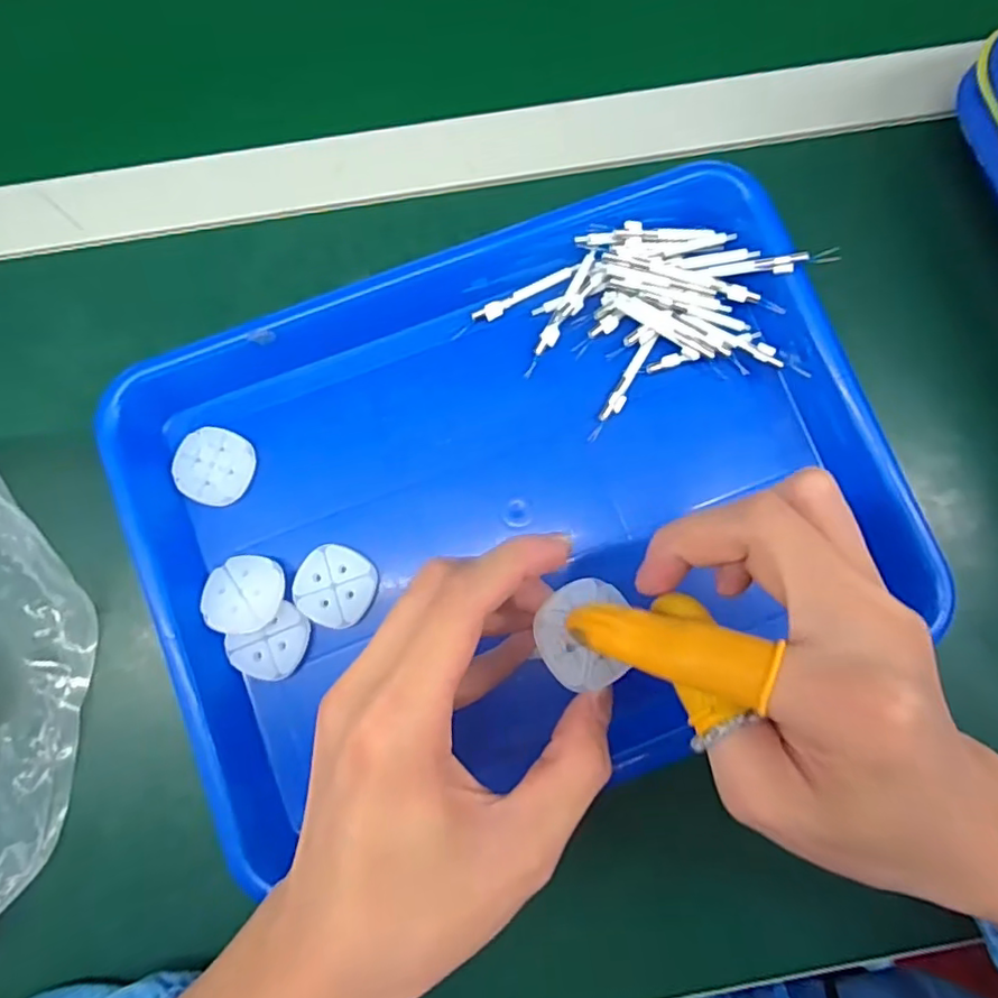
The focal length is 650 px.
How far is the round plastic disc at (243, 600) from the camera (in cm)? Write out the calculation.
Opposite edges: (201, 595), (285, 595)
Actual size ≈ 3.7 cm
Apparent size = 285 - 201 = 84 px
Depth = focal length · actual size / apparent size = 650 · 3.7 / 84 = 28.6 cm
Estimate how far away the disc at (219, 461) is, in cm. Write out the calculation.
Opposite edges: (170, 467), (257, 467)
Actual size ≈ 4.1 cm
Apparent size = 257 - 170 = 87 px
Depth = focal length · actual size / apparent size = 650 · 4.1 / 87 = 30.6 cm
